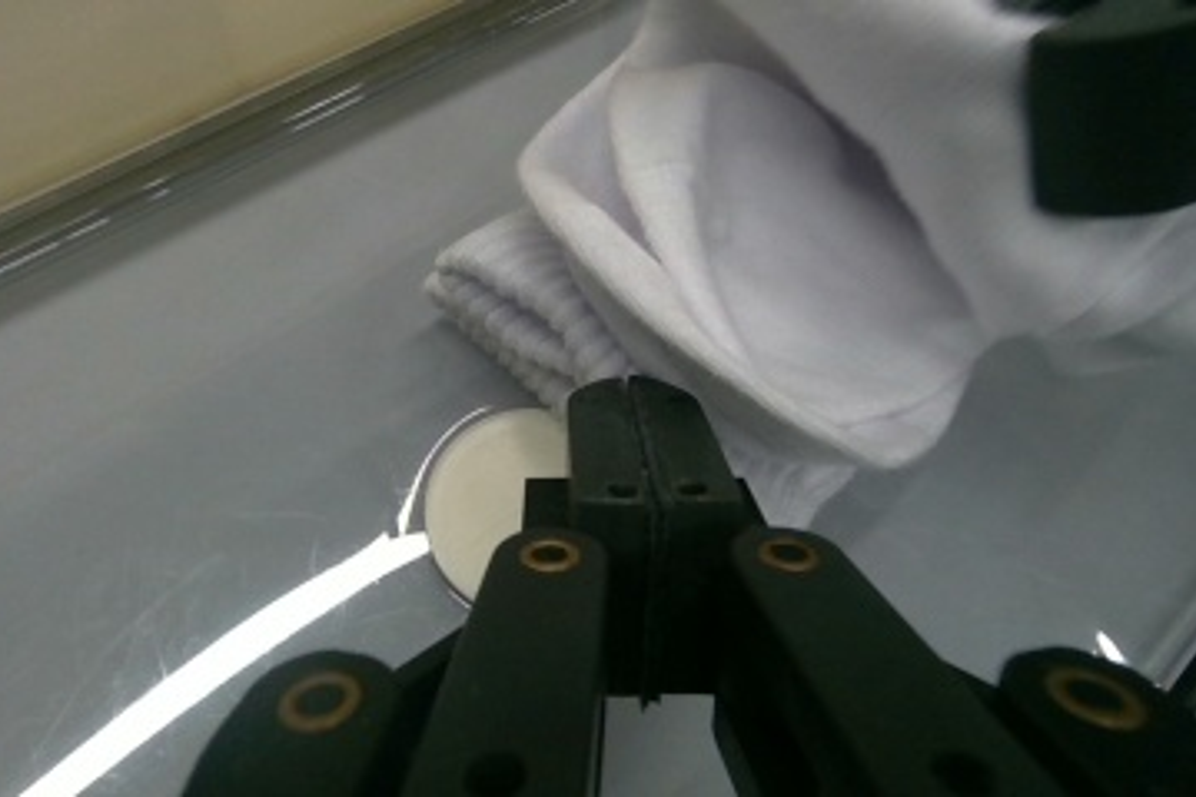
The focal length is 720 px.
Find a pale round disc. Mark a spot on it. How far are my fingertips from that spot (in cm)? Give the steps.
Where the fingertips would meet: at (614, 446), depth ≈ 11.4 cm
Pale round disc: at (506, 453), depth ≈ 12.3 cm
Ahead = object depth − fingertip depth = 12.3 − 11.4 = 0.9 cm
Right of the fingertips ≈ -1.7 cm
Down from the fingertips ≈ 0.2 cm
Straight-line distance = √(ahead² + right² + down²) = √(0.9² + (-1.7)² + 0.2²) = 1.9 cm
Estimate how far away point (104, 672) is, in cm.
10.9
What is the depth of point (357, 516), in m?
0.122
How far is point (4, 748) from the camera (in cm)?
10.4
